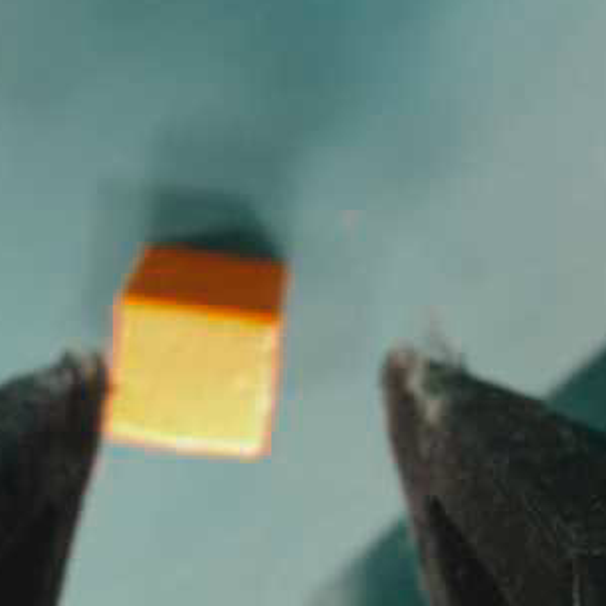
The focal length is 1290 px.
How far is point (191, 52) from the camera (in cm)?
21.3
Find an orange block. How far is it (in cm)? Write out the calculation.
Pixel: (199, 313)
Opposite edges: (114, 342), (278, 359)
Apparent size = sqrt((278 - 114)^2 + (359 - 342)^2) = 165 px
Real size ≈ 2.6 cm
Distance from the camera = focal length * real size / apparent size = 1290 * 2.6 / 165 = 20.3 cm
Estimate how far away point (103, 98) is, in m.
0.217
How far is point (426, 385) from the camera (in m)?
0.137
